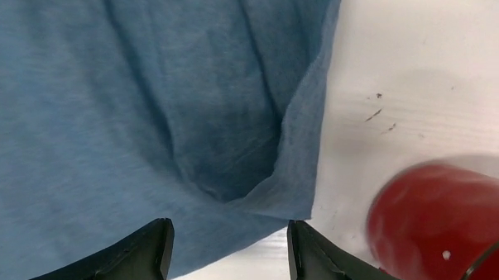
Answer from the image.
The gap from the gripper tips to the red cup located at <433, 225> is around 10 centimetres.
